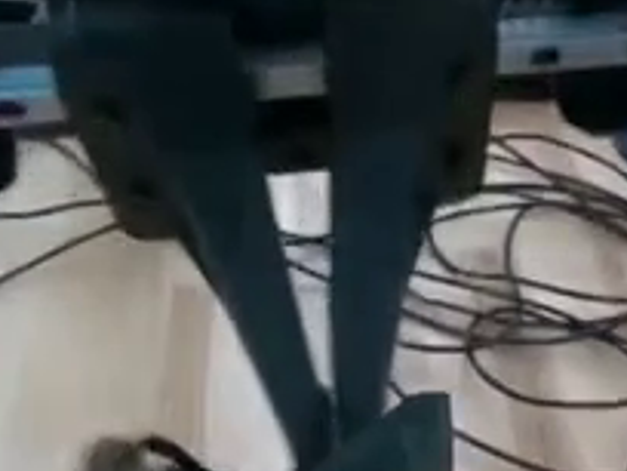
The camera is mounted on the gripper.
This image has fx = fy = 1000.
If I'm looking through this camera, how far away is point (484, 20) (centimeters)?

17.2 cm

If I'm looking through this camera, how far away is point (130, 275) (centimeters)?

38.2 cm

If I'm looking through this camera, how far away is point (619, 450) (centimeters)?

30.2 cm

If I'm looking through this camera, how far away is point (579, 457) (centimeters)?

30.0 cm

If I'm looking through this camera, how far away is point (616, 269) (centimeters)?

38.7 cm

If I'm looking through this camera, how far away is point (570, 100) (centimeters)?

21.7 cm

